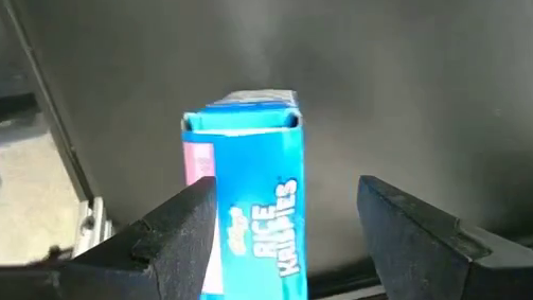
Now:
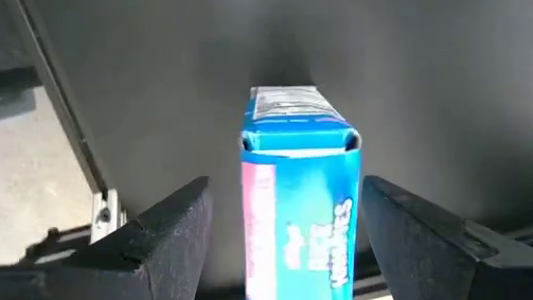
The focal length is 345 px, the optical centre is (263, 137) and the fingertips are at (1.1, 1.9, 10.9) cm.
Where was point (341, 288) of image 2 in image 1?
[293, 278]
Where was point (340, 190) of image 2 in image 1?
[281, 169]
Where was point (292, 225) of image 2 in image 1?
[235, 207]
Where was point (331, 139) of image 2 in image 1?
[270, 118]
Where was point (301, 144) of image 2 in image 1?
[241, 124]
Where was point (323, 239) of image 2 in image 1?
[267, 221]
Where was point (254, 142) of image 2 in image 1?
[195, 122]
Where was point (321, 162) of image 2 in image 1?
[259, 140]
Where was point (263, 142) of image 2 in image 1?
[203, 122]
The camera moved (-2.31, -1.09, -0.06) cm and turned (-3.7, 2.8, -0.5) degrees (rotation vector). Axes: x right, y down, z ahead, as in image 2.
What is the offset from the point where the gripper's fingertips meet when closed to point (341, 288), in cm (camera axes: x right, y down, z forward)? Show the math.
Match in image 1: (293, 278)
Lens distortion: small
Without the rotation = (293, 278) rotated by (3.7, -2.8, 0.5) degrees = (274, 252)
Shift in x = 274 - 341 = -67 px
Pixels from centre = 274 - 263 = 11 px
Depth = (focal length * move right - pixels from centre * move ahead) / shift = (345 * (-2.31) - 11 * (-0.06)) / (-67) = (-796.95 - (-0.66)) / (-67) = -796.29 / (-67) = 11.9 cm
Right of the camera = (x - centre x) * depth / focal length = (341 - 263) * 11.9 / 345 = 2.7 cm
Down from the camera = (y - centre y) * depth / focal length = (288 - 137) * 11.9 / 345 = 5.2 cm
Offset = (right, down, depth) - fingertips = (2.7, 5.2, 11.9) - (1.1, 1.9, 10.9) = (1.6, 3.3, 1.0) cm
Between the fingers? no
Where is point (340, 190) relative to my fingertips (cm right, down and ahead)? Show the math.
Match in image 1: (281, 169)
Lens distortion: small
Without the rotation = (281, 169) rotated by (3.7, -2.8, 0.5) degrees = (264, 147)
Shift in x = 264 - 340 = -76 px
Pixels from centre = 264 - 263 = 1 px
Depth = (focal length * move right - pixels from centre * move ahead) / shift = (345 * (-2.31) - 1 * (-0.06)) / (-76) = (-796.95 - (-0.06)) / (-76) = -796.89 / (-76) = 10.5 cm
Right of the camera = (x - centre x) * depth / focal length = (340 - 263) * 10.5 / 345 = 2.3 cm
Down from the camera = (y - centre y) * depth / focal length = (190 - 137) * 10.5 / 345 = 1.6 cm
Offset = (right, down, depth) - fingertips = (2.3, 1.6, 10.5) - (1.1, 1.9, 10.9) = (1.2, -0.3, -0.4) cm
Between the fingers? yes
